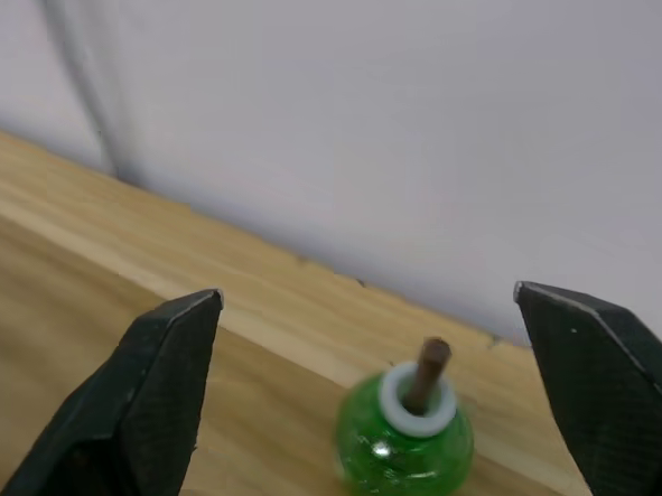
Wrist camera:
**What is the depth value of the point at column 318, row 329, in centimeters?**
22.0 cm.

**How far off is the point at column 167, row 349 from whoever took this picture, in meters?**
0.071 m.

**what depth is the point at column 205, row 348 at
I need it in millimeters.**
89 mm.

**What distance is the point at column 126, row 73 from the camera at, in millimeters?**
306 mm.

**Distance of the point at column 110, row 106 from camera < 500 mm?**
Yes.

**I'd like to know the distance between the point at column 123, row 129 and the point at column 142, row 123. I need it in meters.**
0.026 m.

